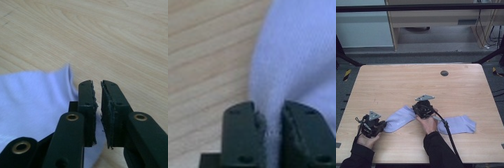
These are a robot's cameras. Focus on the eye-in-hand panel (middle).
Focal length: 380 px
A string stretched from the spot at pixel (246, 165) to the spot at pixel (168, 99) would measure 2.4 inches.
The distance from the camera to the spot at pixel (168, 99) is 5.0 inches.
From the spot at pixel (248, 37) to the spot at pixel (333, 40) it is 1.5 inches.
From the viewpoint of this photo, the spot at pixel (333, 40) is 4.5 inches away.
Of the spot at pixel (333, 158) and the spot at pixel (248, 37), the one farther from the camera is the spot at pixel (248, 37).
The z-distance from the camera to the spot at pixel (317, 85) is 4.4 inches.
The distance from the camera to the spot at pixel (283, 130) is 3.8 inches.
